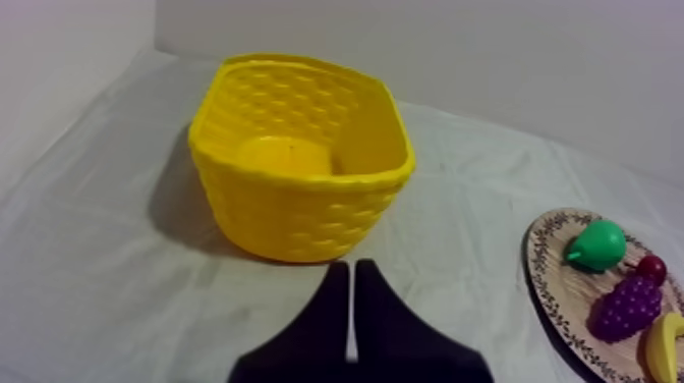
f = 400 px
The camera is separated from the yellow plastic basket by 491 mm.
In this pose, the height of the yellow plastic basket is 114 mm.
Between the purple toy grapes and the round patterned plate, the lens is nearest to the purple toy grapes.
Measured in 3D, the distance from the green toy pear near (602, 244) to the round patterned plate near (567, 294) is 86 mm.
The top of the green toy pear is 61 mm above the work surface.
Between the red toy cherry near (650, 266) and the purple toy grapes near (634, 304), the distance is 121 mm.
